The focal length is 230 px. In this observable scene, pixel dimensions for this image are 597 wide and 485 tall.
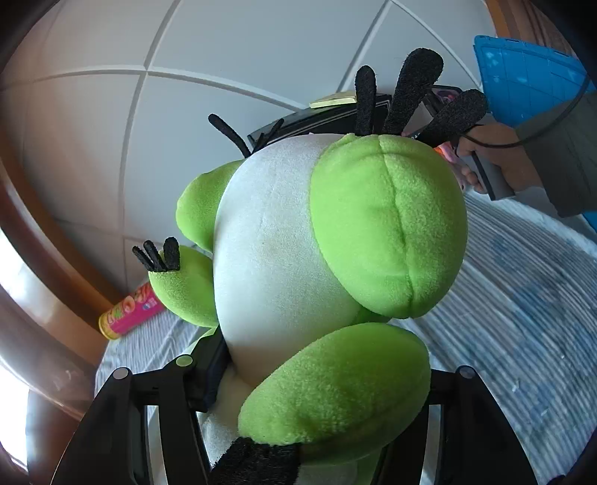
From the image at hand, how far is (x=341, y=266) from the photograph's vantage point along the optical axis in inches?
2.82

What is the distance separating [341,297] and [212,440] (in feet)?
0.25

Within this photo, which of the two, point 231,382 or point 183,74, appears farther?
point 183,74

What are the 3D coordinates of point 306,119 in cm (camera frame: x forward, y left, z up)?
(33.9, -1.9, 22.8)

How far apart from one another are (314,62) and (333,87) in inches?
2.91

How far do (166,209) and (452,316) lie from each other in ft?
1.99

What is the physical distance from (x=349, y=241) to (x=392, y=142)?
3.5cm

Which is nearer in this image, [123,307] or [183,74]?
[183,74]

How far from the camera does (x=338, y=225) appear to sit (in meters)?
0.07

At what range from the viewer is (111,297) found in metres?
0.53

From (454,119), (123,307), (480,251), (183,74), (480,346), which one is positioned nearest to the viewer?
(454,119)

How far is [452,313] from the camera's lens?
0.22m

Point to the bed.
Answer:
(522, 298)

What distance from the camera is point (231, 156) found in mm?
468

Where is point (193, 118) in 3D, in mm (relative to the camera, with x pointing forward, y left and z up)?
(394, 217, 290)

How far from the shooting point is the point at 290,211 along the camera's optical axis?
0.273ft

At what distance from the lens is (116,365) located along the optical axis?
14.18 inches

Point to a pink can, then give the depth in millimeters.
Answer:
(130,309), 390 millimeters

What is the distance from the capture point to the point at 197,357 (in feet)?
0.26
